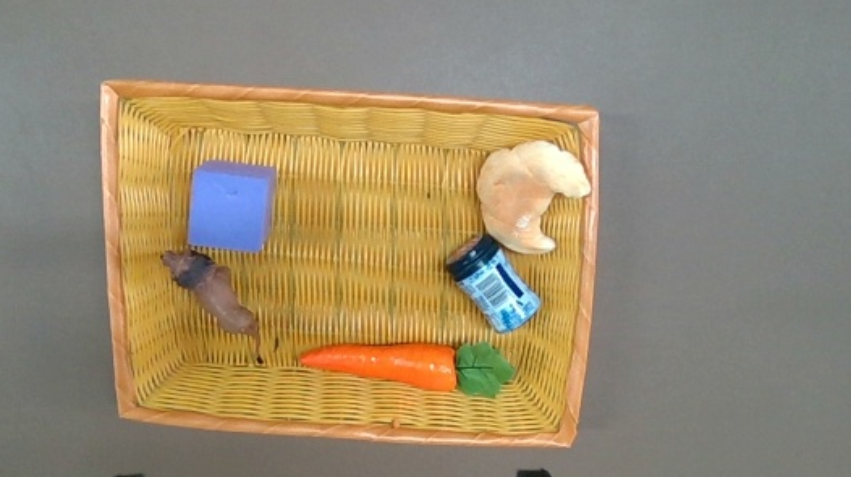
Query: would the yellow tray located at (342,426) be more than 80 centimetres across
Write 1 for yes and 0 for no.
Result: 0
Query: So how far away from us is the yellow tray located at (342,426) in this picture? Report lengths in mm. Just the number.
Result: 534
